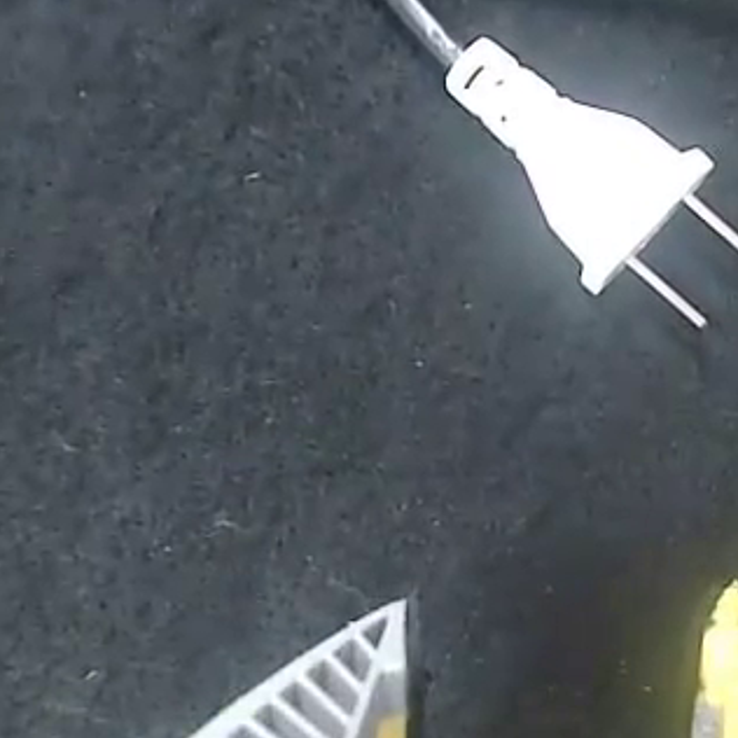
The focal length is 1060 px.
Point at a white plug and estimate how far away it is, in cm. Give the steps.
Pixel: (610, 183)
Edges: (544, 216), (659, 136)
Size in pixels = sqrt((659 - 544)^2 + (216 - 136)^2) = 140 px
True size ≈ 2.2 cm
Distance from the camera = focal length * true size / size in pixels = 1060 * 2.2 / 140 = 16.7 cm
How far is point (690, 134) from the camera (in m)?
0.173
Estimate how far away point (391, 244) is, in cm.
17.0
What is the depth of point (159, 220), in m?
0.169
